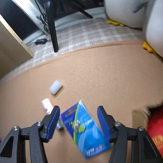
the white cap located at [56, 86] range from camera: 18.3 centimeters
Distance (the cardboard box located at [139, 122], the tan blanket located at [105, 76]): 11.1 centimeters
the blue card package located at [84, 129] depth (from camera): 13.7 centimeters
